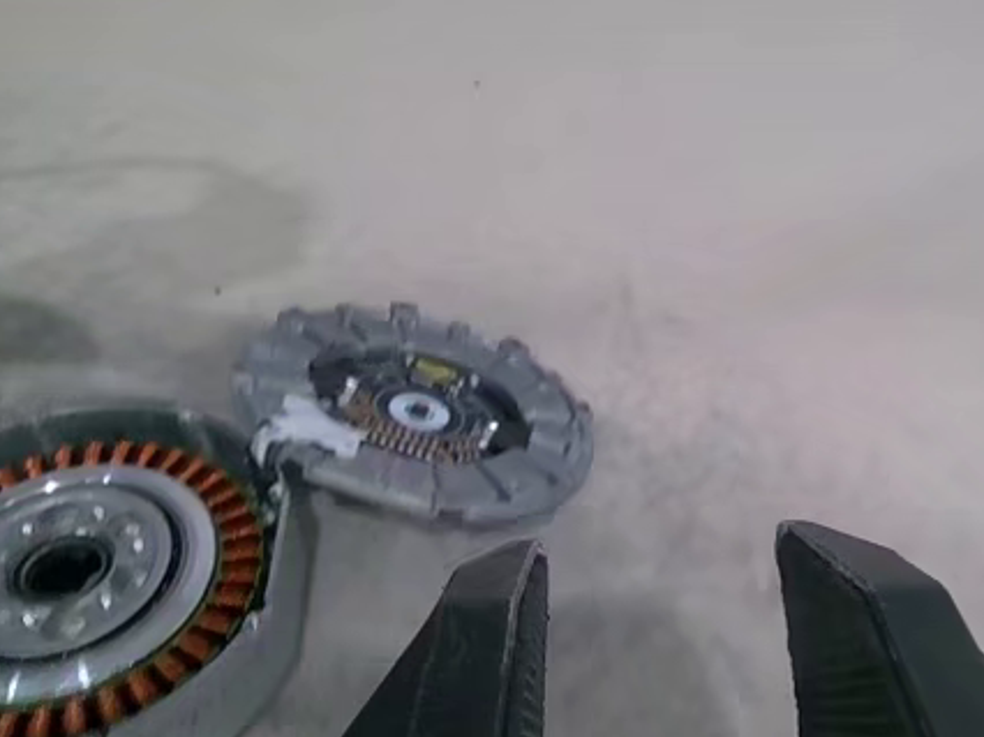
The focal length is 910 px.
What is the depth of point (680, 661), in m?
0.18
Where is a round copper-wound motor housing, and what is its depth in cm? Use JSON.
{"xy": [19, 726], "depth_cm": 13.7}
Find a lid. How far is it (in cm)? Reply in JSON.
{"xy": [410, 414], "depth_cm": 20.3}
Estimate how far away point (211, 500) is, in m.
0.17
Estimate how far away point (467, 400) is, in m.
0.21
